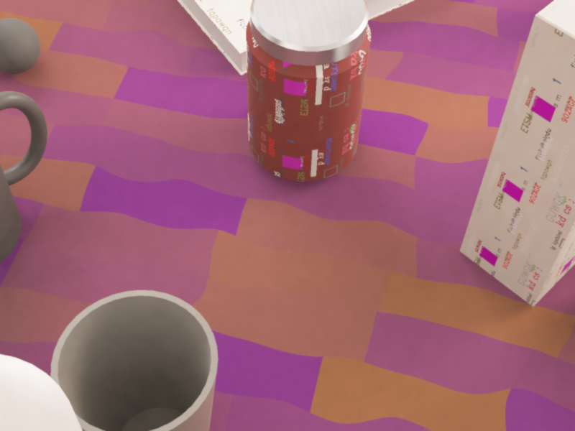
Prompt: Hey, which is nearer the camera, pixel (208, 397) or the ball near (17, 46)?
Response: Pixel (208, 397)

Prompt: In this picture, how far from the camera is pixel (121, 325)?
Response: 42.0 centimetres

Prompt: Tell me whether pixel (361, 70) is closer to the camera than pixel (544, 20). (Y/N)
Response: N

Prompt: Report the depth value at the jar near (305, 84).
Response: 50.3 centimetres

Prompt: Which of pixel (313, 103) or pixel (166, 46) is the shorter distance from the camera?
Response: Pixel (313, 103)

Prompt: How far back from the lens is pixel (504, 183)?
Response: 48.1 centimetres

Prompt: Taking depth into account, what's the distance between the ball near (17, 46) and the jar near (305, 84)?
Response: 23.1 centimetres

